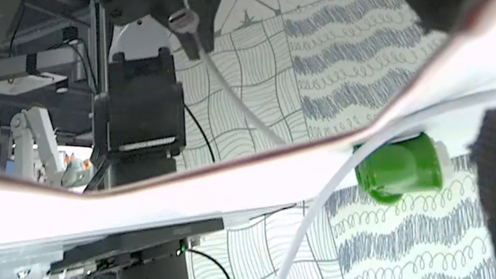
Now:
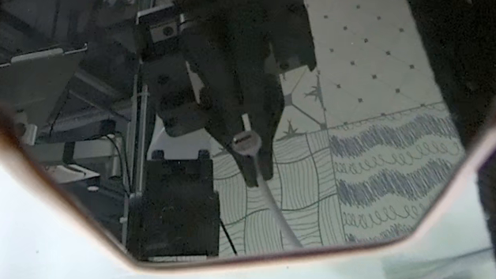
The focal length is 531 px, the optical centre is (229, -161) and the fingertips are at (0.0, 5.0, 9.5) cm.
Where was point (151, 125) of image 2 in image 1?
[110, 29]
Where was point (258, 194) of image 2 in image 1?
[213, 74]
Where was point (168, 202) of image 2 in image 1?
[133, 98]
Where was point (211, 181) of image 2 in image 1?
[173, 73]
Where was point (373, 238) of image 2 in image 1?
[332, 116]
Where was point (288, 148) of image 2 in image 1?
[246, 35]
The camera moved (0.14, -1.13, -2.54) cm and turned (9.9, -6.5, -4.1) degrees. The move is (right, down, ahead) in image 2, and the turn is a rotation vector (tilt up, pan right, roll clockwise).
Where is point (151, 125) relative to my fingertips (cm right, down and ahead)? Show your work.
Same point in image 1: (110, 29)
Lens distortion: small
Without the rotation = (110, 29) rotated by (-9.9, 6.5, 4.1) degrees = (148, 127)
Shift in x = 148 - 151 = -3 px, too small to triangulate
Estimated depth ≈ 8.7 cm
Right of the camera ≈ -1.3 cm
Down from the camera ≈ 4.4 cm
From the fingertips = (right, down, depth) - fingertips = (-1.3, 4.4, 8.7) - (0.0, 5.0, 9.5) = (-1.3, -0.6, -0.8) cm
Between the fingers? maybe
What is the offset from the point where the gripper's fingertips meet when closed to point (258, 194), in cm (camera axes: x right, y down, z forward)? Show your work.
Same point in image 1: (213, 74)
Lens distortion: small, but non-square pixels can throw off triangulation
Estimated depth ≈ 10.8 cm
Right of the camera ≈ 0.6 cm
Down from the camera ≈ 6.8 cm
From the fingertips = (right, down, depth) - fingertips = (0.6, 6.8, 10.8) - (0.0, 5.0, 9.5) = (0.6, 1.8, 1.3) cm
Between the fingers? no
